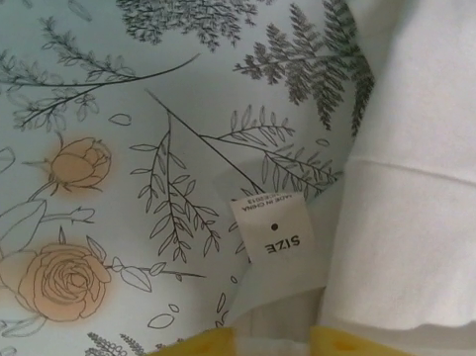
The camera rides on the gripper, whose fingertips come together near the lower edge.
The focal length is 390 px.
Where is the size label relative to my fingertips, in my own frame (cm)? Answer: 0.1 centimeters right, 0.5 centimeters up, 5.2 centimeters forward
